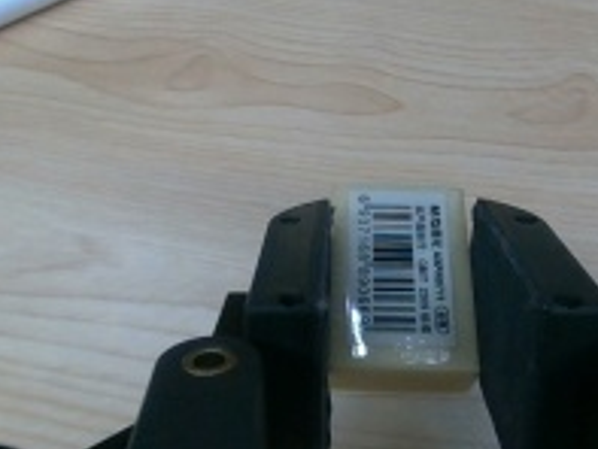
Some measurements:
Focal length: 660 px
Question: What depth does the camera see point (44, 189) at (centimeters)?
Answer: Roughly 16.9 cm

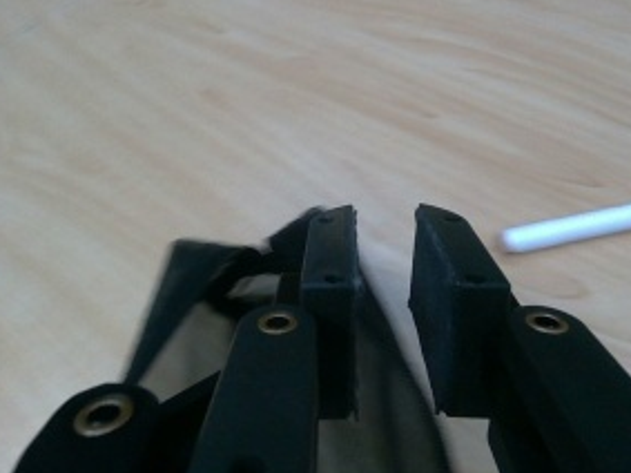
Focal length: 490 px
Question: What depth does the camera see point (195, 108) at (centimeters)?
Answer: Roughly 31.9 cm

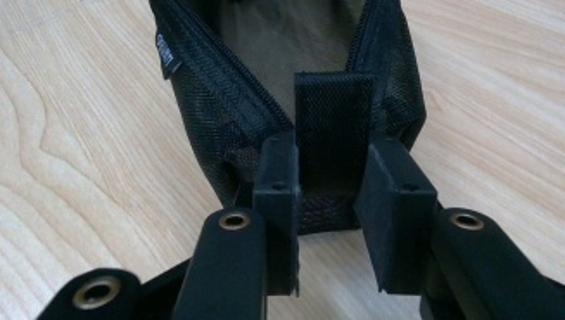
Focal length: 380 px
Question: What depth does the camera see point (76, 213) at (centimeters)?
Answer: Roughly 16.6 cm

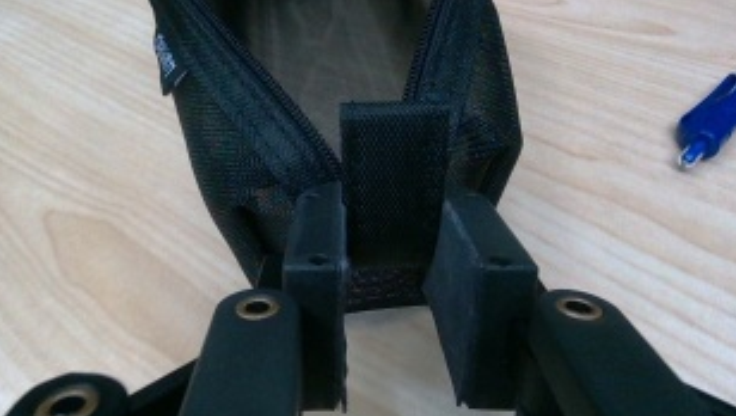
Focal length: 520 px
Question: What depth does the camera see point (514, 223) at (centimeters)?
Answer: Roughly 17.2 cm

